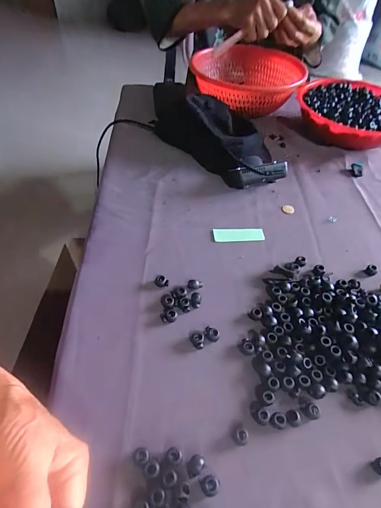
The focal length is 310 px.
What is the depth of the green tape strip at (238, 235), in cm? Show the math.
Endpoints: (212, 236), (264, 235)
True size ≈ 8.2 cm
Size in pixels = sqrt((264 - 212)^2 + (236 - 235)^2) = 52 px
Depth = focal length * true size / size in pixels = 310 * 8.2 / 52 = 48.9 cm
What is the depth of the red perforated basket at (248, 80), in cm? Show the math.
Endpoints: (192, 55), (304, 84)
True size ≈ 27.9 cm
Size in pixels = sqrt((304 - 192)^2 + (84 - 55)^2) = 116 px
Depth = focal length * true size / size in pixels = 310 * 27.9 / 116 = 74.6 cm
